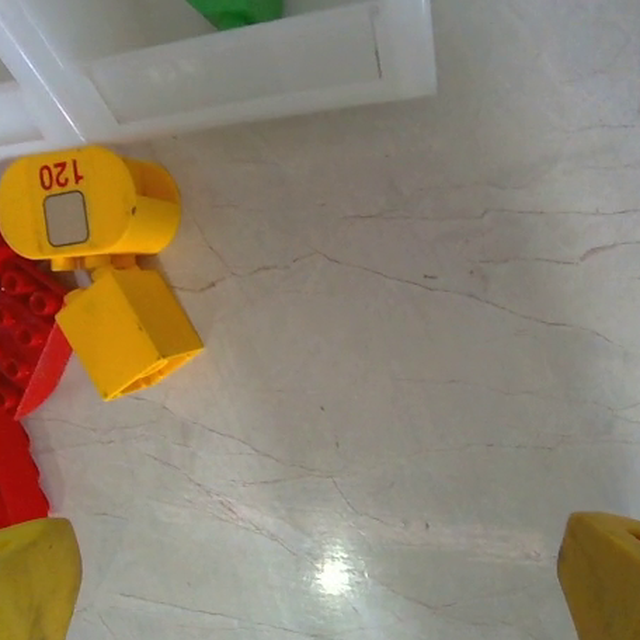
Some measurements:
1. If this photo were printed on thin paper and viewed from the printed side, on which side would the yellow cube brick at (127, 326) be: right or left?
Left.
2. Cropping away the upper part of the picture bit by bit, which of the yellow lego at (86, 207) or the yellow cube brick at (127, 326) is the last to remain?
The yellow cube brick.
